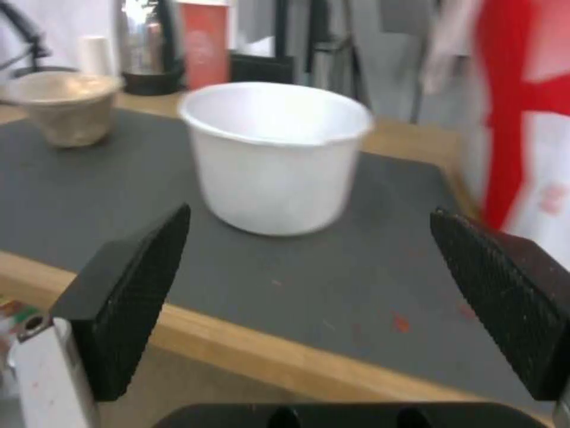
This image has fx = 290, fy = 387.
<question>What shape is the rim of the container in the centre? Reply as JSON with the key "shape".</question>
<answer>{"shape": "round"}</answer>
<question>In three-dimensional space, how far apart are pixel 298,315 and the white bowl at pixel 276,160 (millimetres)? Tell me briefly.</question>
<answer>Just about 108 millimetres.</answer>
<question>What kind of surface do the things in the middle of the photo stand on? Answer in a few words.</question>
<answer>A dark grey tabletop with wood-coloured edges</answer>
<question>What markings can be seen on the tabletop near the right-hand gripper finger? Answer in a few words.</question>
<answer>Small red spots</answer>
